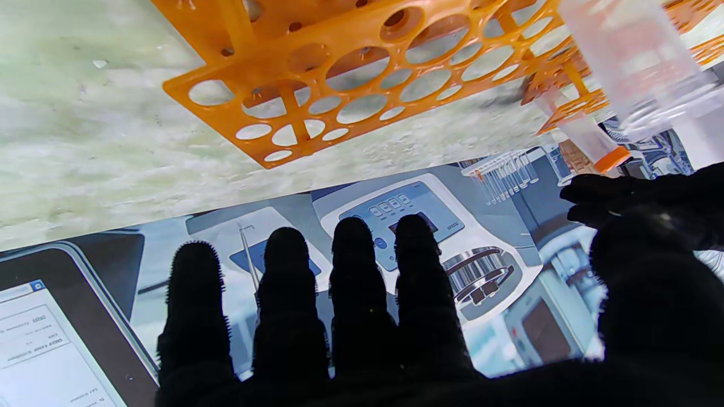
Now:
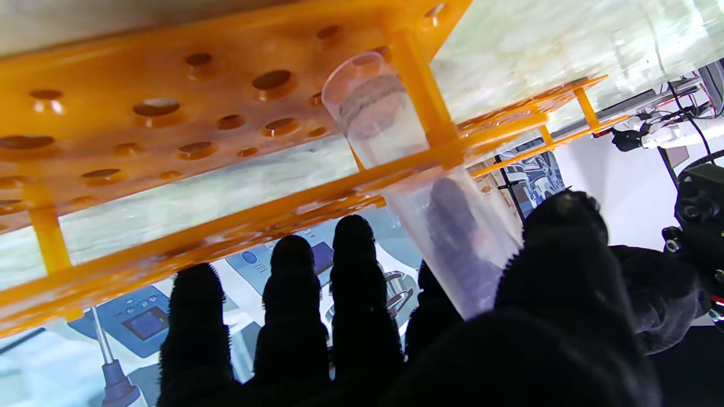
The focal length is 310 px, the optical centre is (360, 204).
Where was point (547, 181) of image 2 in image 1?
[670, 162]
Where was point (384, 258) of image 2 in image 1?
[480, 234]
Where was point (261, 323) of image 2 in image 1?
hidden
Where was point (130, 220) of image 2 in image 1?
hidden
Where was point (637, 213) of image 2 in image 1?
out of view
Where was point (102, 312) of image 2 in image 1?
[252, 251]
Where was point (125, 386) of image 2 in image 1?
hidden
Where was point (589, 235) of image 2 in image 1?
on the gripper
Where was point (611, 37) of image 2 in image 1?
out of view
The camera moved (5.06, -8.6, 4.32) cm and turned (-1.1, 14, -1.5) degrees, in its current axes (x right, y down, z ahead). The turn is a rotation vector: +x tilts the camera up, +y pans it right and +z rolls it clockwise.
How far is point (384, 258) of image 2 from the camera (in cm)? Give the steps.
Same point in image 1: (480, 234)
Lens distortion: small
Without the rotation = (480, 234) rotated by (1.1, -14, 1.5) degrees = (398, 228)
Disparity in y = 228 - 258 = -30 px
Pixels from centre = 228 - 204 = 24 px
Depth = (focal length * move down - pixels from centre * move ahead) / disparity = (310 * (-8.6) - 24 * 4.32) / (-30) = (-2666 - 103.68) / (-30) = -2769.68 / (-30) = 92.3 cm
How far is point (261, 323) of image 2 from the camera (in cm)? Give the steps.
Same point in image 1: hidden, so can't triangulate
Depth by eye ≈ 57.6 cm
